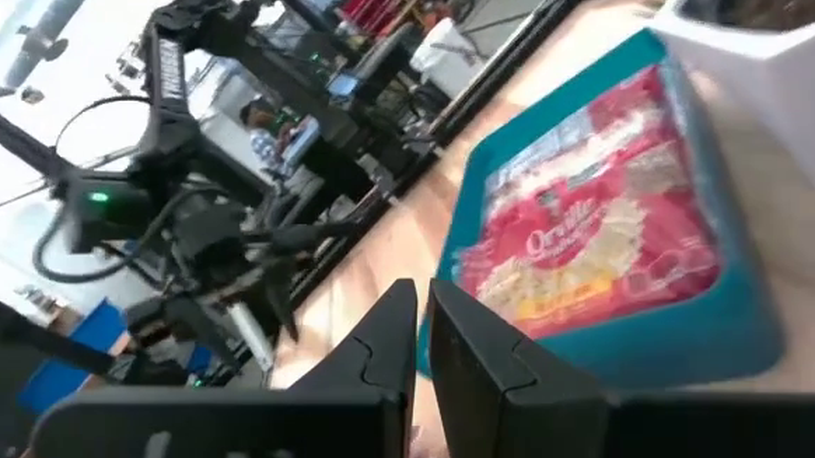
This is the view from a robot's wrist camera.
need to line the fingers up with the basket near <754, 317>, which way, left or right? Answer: Right.
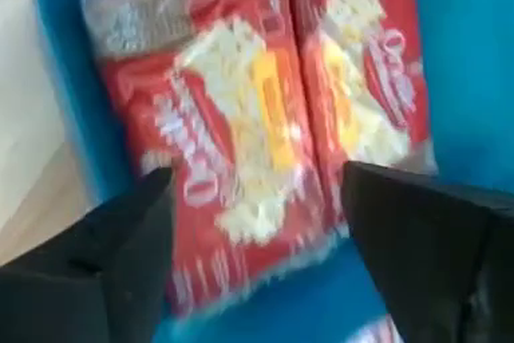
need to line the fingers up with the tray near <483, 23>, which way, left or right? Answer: Right.
